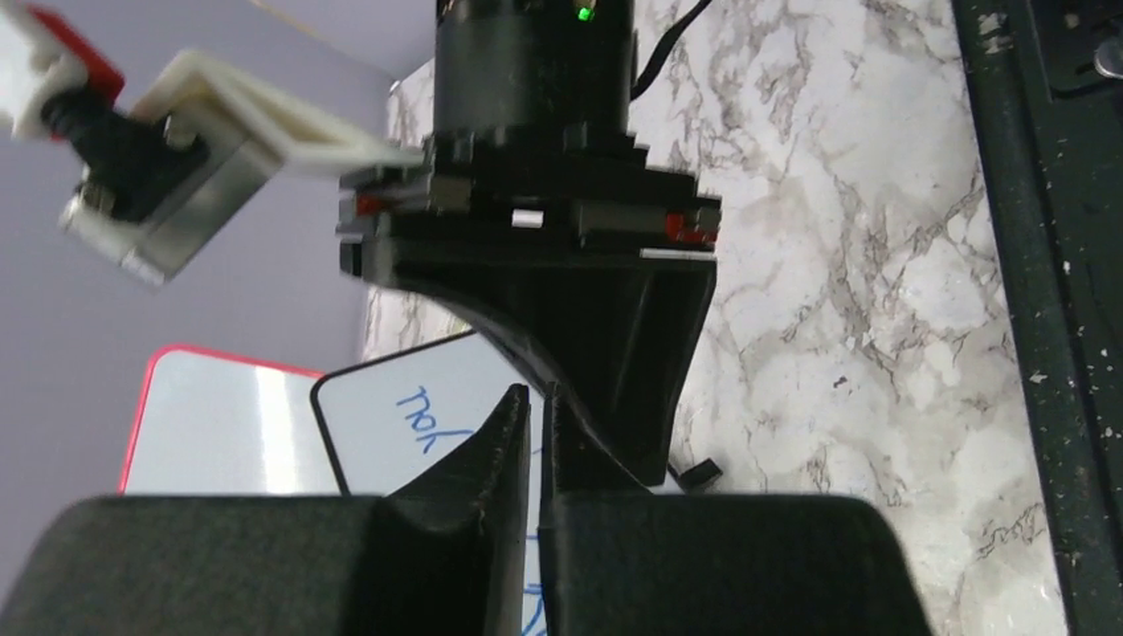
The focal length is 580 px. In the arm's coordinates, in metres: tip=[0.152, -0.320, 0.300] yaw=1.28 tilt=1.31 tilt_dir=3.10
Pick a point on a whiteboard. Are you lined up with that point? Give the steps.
Whiteboard: at (403, 404)
Spot straight below the gripper: (638, 417)
Offset right in the image ≈ -0.263 m
Offset up in the image ≈ 0.054 m
Image right, in the arm's axes = (cos(yaw), sin(yaw)) = (cos(1.28), sin(1.28)) = (0.287, 0.958)
Image up, in the arm's axes = (-sin(yaw), cos(yaw)) = (-0.958, 0.287)
Move = offset right * image right + offset up * image up = -0.263 * (0.287, 0.958) + 0.054 * (-0.958, 0.287) = (-0.127, -0.236) m
Target = tip + move = (0.152, -0.320) + (-0.127, -0.236) = (0.025, -0.556) m
Distance to move = sqrt((-0.127)^2 + (-0.236)^2) = 0.268 m
Lined up (within 0.02 m)? 0.268 >= 0.02, so no
